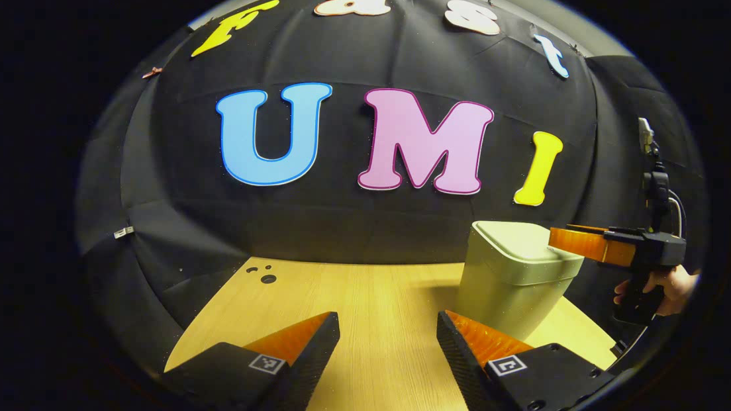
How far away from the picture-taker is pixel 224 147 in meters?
0.46

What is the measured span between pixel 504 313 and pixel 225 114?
2.622ft

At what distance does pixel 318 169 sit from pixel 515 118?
58.7cm

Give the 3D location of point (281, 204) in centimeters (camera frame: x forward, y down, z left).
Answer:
(55.1, -0.7, 23.3)

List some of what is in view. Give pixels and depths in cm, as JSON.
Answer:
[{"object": "wooden table", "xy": [371, 294], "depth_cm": 53.9}, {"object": "pale green desktop bin", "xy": [514, 278], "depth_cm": 23.2}]

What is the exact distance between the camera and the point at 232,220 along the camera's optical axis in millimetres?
562

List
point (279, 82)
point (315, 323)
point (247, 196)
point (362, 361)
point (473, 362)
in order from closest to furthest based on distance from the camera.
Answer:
point (473, 362) < point (315, 323) < point (362, 361) < point (279, 82) < point (247, 196)

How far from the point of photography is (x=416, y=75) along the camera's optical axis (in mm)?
430

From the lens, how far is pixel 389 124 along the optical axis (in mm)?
475

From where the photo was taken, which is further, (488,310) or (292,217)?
(292,217)

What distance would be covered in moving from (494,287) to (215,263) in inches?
32.92

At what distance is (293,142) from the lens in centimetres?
47.8

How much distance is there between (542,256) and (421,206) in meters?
0.37

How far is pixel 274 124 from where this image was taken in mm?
458

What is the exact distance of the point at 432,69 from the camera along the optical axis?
423mm

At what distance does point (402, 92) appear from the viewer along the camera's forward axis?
0.45 m

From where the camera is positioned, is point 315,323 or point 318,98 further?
point 318,98

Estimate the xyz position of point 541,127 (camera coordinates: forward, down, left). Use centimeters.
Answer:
(46.4, -30.8, -55.3)
